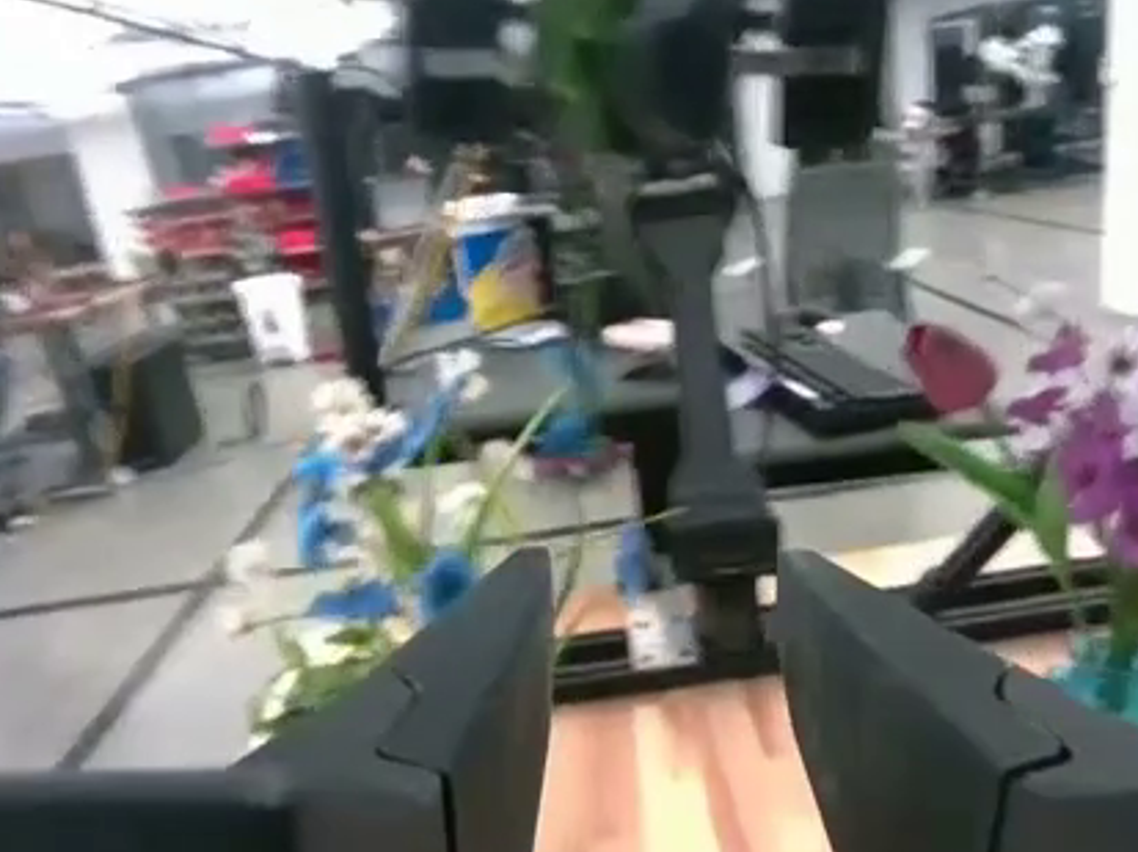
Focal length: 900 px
the dark red bloom located at column 949, row 359 distance from lens: 413 mm
the dark red bloom located at column 949, row 359 - width: 38 mm
